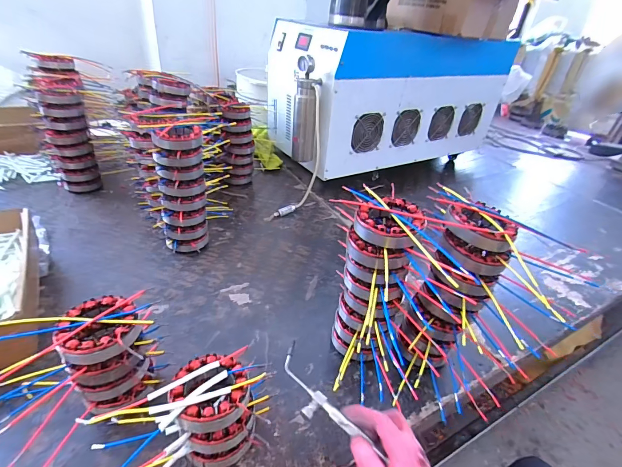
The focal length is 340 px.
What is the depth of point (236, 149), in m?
0.940
